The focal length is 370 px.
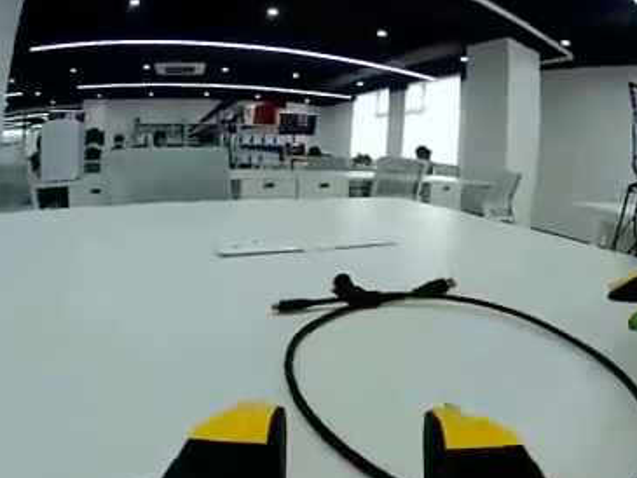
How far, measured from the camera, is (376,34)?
14.586ft

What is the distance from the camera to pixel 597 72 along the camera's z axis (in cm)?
370.8

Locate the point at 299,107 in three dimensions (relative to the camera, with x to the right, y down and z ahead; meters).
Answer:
(-0.343, -2.207, 5.930)

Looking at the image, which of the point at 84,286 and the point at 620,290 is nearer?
the point at 620,290

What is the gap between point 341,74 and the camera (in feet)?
19.45

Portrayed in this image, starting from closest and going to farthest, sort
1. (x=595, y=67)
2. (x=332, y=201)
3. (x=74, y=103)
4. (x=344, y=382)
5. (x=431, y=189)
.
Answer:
(x=344, y=382) < (x=332, y=201) < (x=431, y=189) < (x=595, y=67) < (x=74, y=103)

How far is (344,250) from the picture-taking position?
57.2 centimetres

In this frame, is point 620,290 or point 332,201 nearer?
point 620,290

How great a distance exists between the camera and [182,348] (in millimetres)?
265

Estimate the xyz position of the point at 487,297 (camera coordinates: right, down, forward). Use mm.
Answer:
(190, 67, 383)

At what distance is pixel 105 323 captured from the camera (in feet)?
0.94

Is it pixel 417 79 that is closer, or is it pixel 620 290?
pixel 620 290

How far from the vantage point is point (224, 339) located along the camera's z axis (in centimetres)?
28.4

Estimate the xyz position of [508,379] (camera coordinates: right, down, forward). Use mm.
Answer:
(133, 101, 224)

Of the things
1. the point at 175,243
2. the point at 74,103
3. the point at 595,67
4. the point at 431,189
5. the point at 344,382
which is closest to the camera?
the point at 344,382

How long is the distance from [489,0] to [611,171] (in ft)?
9.35

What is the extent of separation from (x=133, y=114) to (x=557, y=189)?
6.97m

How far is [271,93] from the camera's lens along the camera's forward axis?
5962 mm

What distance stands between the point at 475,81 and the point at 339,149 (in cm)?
262.4

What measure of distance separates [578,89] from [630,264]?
17.254ft

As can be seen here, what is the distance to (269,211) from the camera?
0.93 metres

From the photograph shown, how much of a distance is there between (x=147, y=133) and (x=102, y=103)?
1.07 metres

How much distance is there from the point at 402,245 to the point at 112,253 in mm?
470
